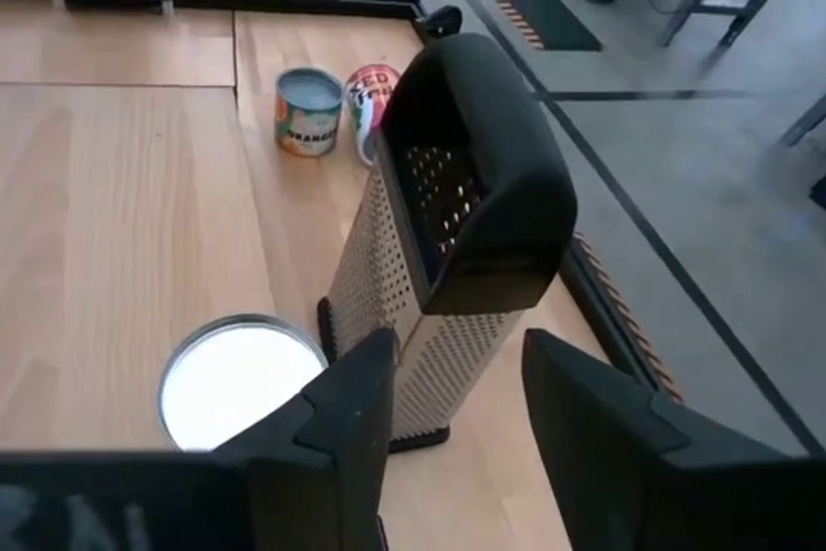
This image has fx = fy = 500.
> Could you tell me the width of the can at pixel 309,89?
5.9 cm
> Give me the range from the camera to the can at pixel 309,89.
45.9 cm
